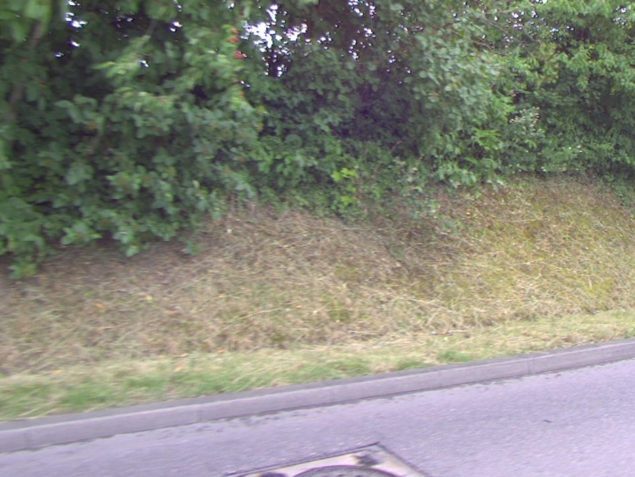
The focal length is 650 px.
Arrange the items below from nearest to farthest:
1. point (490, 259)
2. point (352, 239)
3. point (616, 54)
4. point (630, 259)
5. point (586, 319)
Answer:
point (586, 319), point (352, 239), point (490, 259), point (630, 259), point (616, 54)

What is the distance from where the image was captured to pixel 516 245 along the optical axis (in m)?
8.93

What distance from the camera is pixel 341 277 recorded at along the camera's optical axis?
7.31 meters

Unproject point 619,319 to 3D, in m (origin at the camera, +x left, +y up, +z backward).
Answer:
(-3.42, -0.88, -7.12)

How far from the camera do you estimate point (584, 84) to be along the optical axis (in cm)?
1189

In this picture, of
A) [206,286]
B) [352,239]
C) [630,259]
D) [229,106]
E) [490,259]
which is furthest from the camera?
[630,259]

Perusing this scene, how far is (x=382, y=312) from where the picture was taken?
6976mm

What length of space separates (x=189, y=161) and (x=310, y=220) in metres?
1.92

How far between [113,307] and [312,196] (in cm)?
295

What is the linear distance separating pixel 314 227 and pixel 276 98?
5.17 feet

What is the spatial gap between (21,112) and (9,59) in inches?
22.7

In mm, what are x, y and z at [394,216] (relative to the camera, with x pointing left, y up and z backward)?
(-1029, 271, -8423)

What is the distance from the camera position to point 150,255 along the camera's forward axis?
21.6 feet

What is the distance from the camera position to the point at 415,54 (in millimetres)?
7048

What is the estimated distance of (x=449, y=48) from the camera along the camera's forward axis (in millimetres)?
7406

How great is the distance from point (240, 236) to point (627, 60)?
7408mm

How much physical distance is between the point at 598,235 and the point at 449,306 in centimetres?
377

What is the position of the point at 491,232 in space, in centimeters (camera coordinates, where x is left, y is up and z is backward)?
(-245, 8, -895)

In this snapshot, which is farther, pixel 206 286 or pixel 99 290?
pixel 206 286

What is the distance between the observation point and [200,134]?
6991mm

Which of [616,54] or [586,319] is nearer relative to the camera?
[586,319]

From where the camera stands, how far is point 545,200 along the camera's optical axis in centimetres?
995
